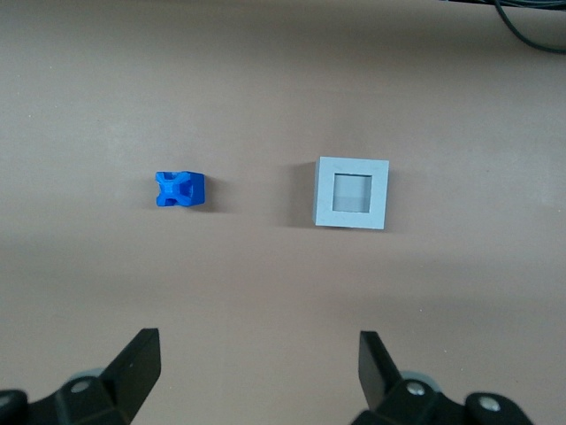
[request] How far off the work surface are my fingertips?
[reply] The drop is 37.2cm.
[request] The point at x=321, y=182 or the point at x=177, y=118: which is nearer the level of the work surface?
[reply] It's the point at x=177, y=118.
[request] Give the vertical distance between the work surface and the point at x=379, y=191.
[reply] It's 8.4cm up.
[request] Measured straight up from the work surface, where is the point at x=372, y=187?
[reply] It's 8.4cm up.
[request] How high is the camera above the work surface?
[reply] The camera is at 52.3cm.
